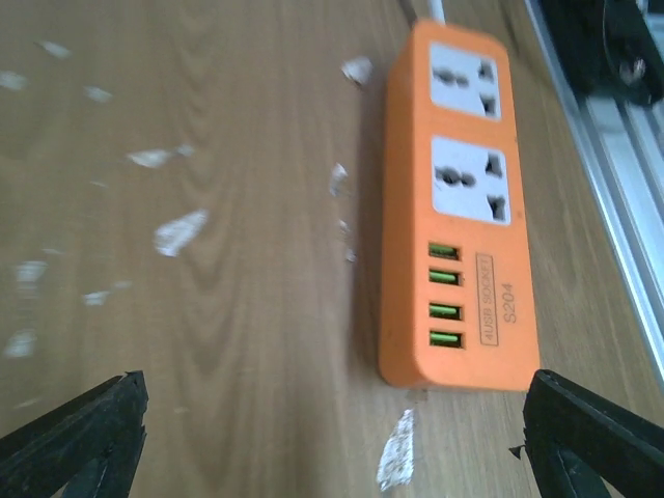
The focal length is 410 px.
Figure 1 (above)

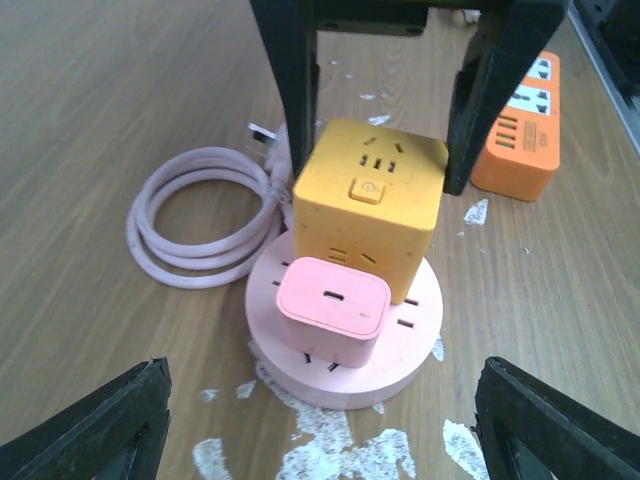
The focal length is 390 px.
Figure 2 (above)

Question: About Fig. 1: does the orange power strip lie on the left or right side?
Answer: right

